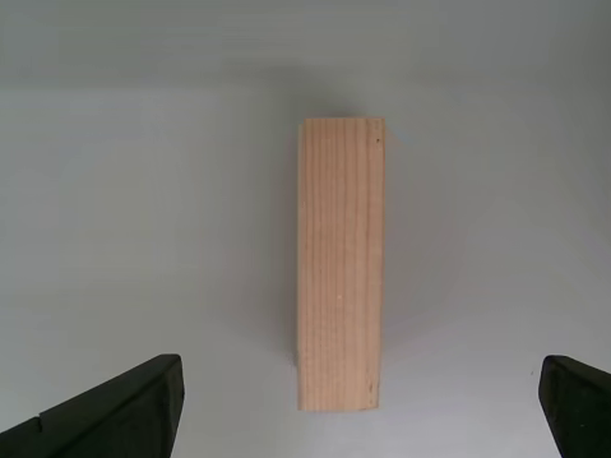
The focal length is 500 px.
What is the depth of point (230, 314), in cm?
27.6
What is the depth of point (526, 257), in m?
0.28
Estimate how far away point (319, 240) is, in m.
0.21
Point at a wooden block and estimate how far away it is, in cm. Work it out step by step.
Pixel: (342, 152)
Edges: (339, 410), (342, 119)
Span in the image = sqrt((342 - 339)^2 + (410 - 119)^2) = 291 px
Physical span ≈ 12.2 cm
Distance from the camera = focal length * physical span / span in the image = 500 * 12.2 / 291 = 21.0 cm
